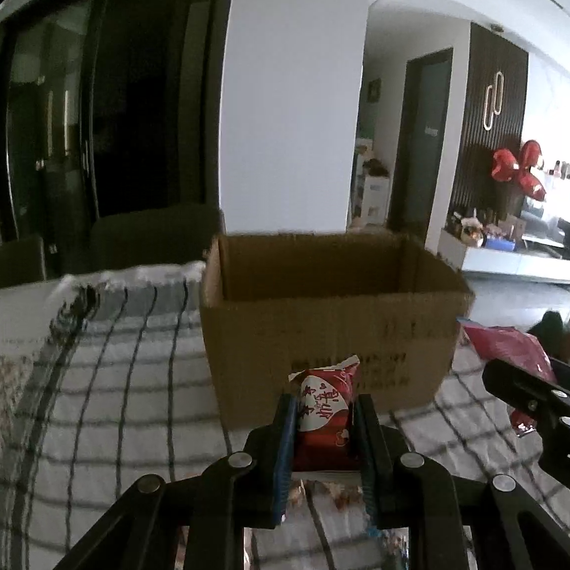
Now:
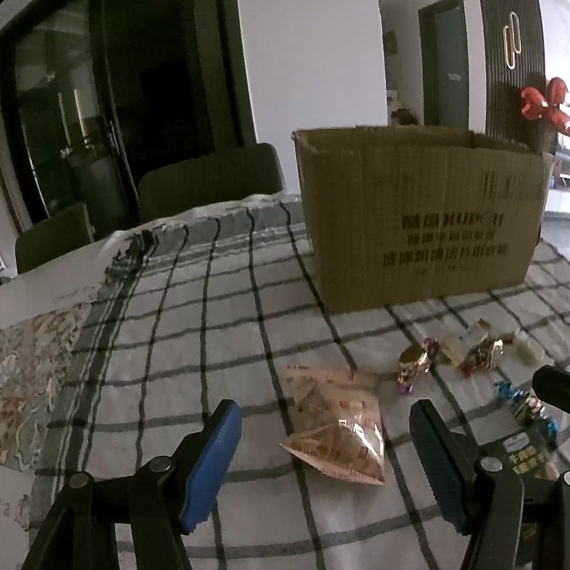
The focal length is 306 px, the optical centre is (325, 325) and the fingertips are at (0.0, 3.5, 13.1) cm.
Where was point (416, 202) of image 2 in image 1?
[306, 349]
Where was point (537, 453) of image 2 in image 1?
out of view
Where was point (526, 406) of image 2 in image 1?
[388, 545]
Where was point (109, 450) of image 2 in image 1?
[45, 520]
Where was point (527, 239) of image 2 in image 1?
[434, 369]
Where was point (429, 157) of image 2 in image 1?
[322, 311]
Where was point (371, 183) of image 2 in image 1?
[258, 336]
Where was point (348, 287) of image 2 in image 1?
[242, 410]
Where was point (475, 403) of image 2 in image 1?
[342, 535]
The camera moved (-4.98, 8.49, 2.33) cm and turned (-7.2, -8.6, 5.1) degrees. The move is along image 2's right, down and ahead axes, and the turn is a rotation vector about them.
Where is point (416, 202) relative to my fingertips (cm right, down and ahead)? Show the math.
In image 1: (306, 349)
Lens distortion: too large to triangulate
Depth ≈ 21.8 cm
Right of the camera ≈ 7.1 cm
Down from the camera ≈ -9.6 cm
From the fingertips = (right, down, depth) - fingertips = (7.1, -9.6, 21.8) - (0.0, 3.5, 13.1) = (7.1, -13.1, 8.7) cm
Between the fingers? no
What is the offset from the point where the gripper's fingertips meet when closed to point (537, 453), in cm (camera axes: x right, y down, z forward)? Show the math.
In image 1: out of view, so can't triangulate
Depth ≈ 15.2 cm
Right of the camera ≈ 14.0 cm
Down from the camera ≈ 8.4 cm
From the fingertips = (right, down, depth) - fingertips = (14.0, 8.4, 15.2) - (0.0, 3.5, 13.1) = (14.0, 4.9, 2.1) cm
Between the fingers? no
